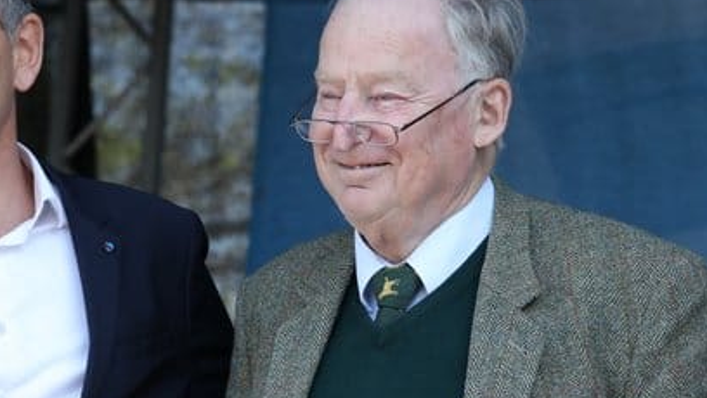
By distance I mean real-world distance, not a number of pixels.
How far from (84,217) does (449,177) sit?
0.69m

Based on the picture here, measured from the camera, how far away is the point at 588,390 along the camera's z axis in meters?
4.38

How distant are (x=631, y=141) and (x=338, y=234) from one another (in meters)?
3.75

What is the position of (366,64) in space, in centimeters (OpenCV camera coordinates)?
(2, -16, 458)

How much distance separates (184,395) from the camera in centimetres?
524

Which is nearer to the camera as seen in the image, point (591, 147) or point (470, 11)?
point (470, 11)

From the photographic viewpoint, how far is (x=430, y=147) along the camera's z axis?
4.61 meters

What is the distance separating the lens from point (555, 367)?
4.43m

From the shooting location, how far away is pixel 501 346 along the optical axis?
14.6ft

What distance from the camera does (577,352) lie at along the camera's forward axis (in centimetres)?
442

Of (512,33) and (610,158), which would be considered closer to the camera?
(512,33)

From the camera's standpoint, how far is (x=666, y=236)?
28.7ft

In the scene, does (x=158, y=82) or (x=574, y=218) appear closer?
(x=574, y=218)

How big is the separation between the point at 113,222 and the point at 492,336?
0.92 meters

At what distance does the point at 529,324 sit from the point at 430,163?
0.27 metres

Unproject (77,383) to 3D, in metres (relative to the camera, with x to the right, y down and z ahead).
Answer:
(-0.36, 0.24, 4.92)

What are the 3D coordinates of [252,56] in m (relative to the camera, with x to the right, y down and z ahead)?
(-0.26, -0.37, 9.72)

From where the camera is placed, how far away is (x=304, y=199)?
941 centimetres

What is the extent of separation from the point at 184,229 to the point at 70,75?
15.4 ft

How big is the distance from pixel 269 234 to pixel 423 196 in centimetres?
487

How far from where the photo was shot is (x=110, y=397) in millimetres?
4940
